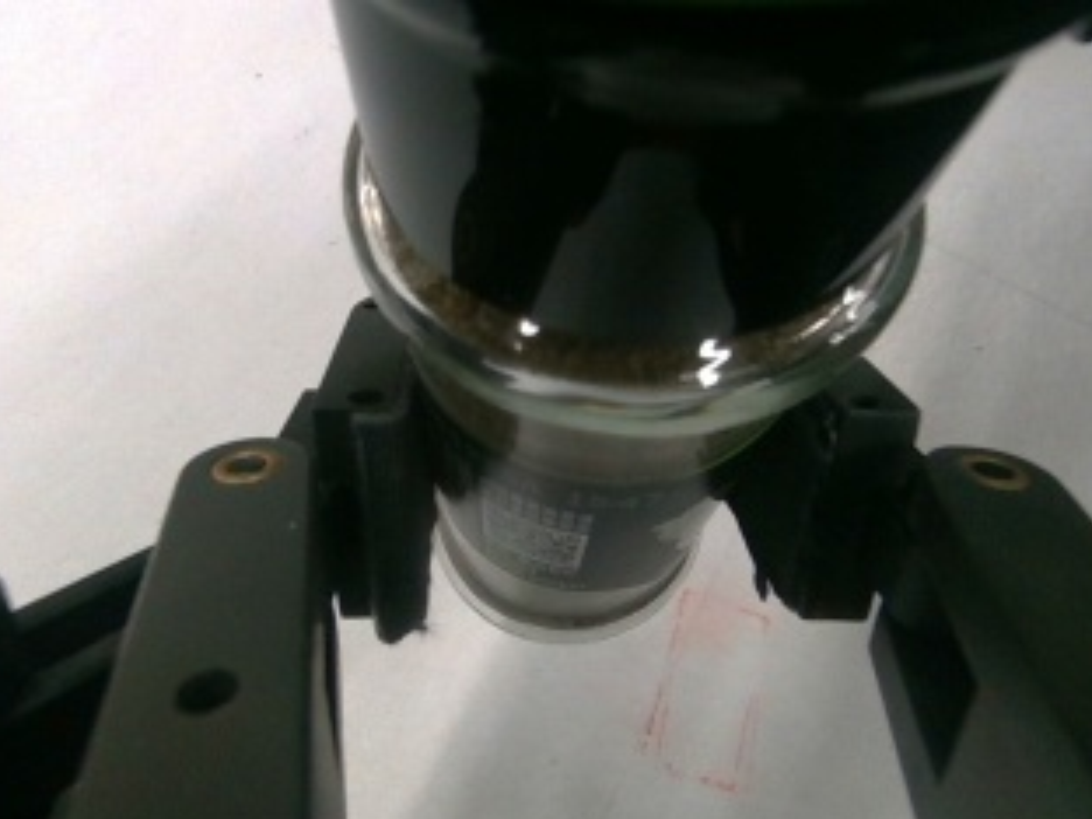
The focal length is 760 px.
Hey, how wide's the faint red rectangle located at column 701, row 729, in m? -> 0.024 metres
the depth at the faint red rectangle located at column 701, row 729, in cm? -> 18.4 centimetres
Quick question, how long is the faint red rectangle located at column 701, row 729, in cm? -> 4.5 centimetres
